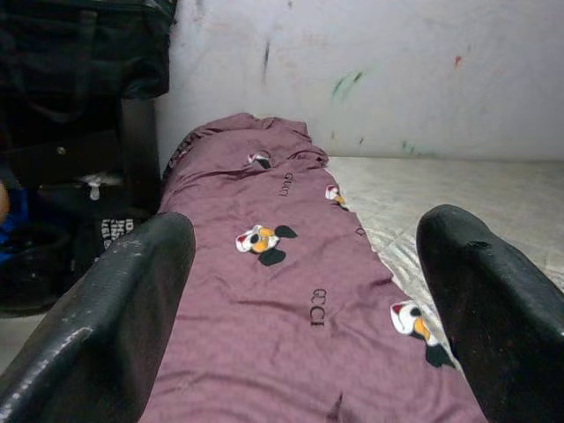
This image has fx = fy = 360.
Range to the spot at pixel 201,382? (in cm) Answer: 42
What's the z-distance of the spot at pixel 223,175 from the camera? (in cm) Answer: 98
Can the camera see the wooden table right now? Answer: No
